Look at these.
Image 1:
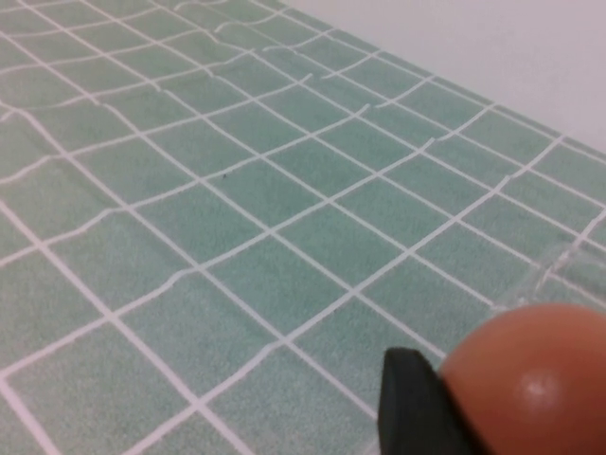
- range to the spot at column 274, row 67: 38.2 centimetres.
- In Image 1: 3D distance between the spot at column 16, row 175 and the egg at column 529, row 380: 23.3 centimetres.
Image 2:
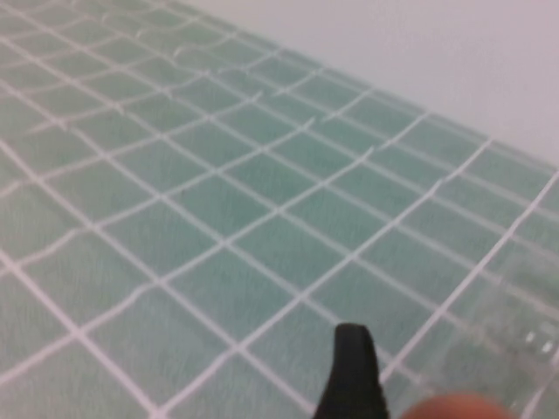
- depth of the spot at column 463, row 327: 23.1 centimetres.
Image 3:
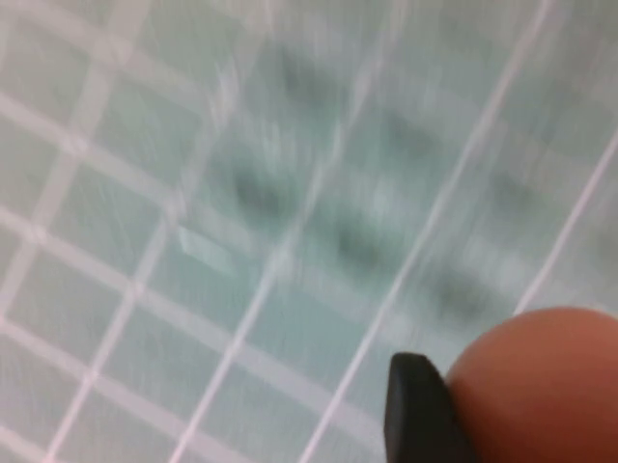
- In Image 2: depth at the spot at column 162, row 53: 41.1 centimetres.
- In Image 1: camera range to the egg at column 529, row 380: 9.3 centimetres.
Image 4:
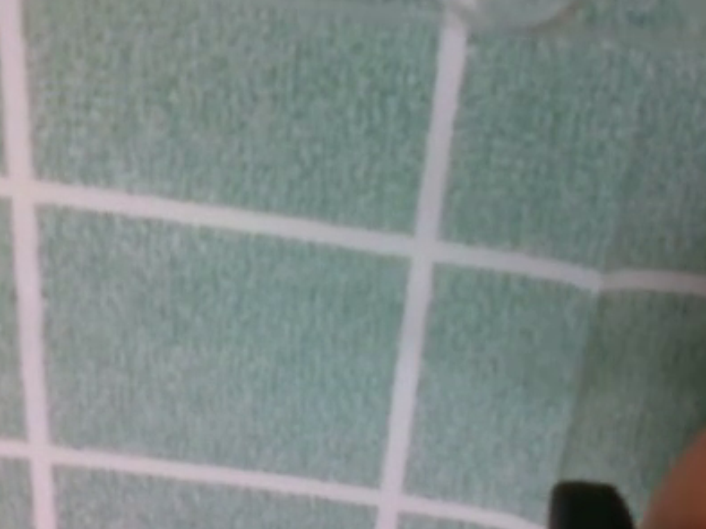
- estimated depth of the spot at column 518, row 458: 14.3 centimetres.
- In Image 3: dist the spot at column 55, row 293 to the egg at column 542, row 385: 21.1 centimetres.
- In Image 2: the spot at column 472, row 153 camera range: 35.1 centimetres.
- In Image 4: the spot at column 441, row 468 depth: 14.6 centimetres.
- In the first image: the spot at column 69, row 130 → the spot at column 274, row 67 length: 14.8 centimetres.
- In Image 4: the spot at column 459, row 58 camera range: 11.7 centimetres.
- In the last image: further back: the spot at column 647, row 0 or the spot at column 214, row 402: The spot at column 214, row 402.
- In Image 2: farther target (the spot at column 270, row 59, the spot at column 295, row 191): The spot at column 270, row 59.
